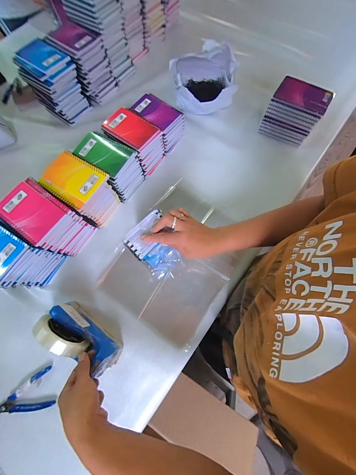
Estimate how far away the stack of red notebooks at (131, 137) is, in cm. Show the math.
Edge pixels: (114, 112), (160, 162)
True span ≈ 18.7 cm
Span in the image = √((160 - 114)² + (162 - 112)²) = 68 px
Focal length ≈ 190 px
Distance = focal length × true span / span in the image = 190 × 18.7 / 68 = 52.2 cm
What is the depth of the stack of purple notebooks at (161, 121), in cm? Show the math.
Edge pixels: (143, 95), (178, 142)
True span ≈ 17.0 cm
Span in the image = √((178 - 143)² + (142 - 95)²) = 59 px
Distance = focal length × true span / span in the image = 190 × 17.0 / 59 = 54.7 cm
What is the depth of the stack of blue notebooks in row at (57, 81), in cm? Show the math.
Edge pixels: (27, 44), (81, 115)
True span ≈ 26.5 cm
Span in the image = √((81 - 27)² + (115 - 44)²) = 89 px
Distance = focal length × true span / span in the image = 190 × 26.5 / 89 = 56.6 cm
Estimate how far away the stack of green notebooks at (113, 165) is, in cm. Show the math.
Edge pixels: (86, 135), (138, 188)
True span ≈ 19.3 cm
Span in the image = √((138 - 86)² + (188 - 135)²) = 74 px
Distance = focal length × true span / span in the image = 190 × 19.3 / 74 = 49.6 cm
